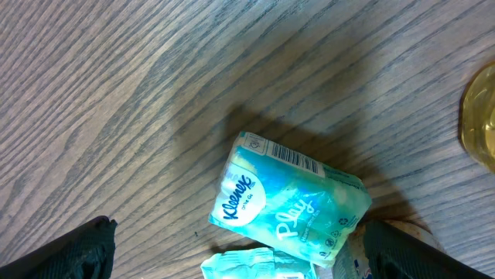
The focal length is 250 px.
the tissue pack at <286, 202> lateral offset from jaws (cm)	2.1 to the right
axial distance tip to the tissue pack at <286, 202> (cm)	3.1
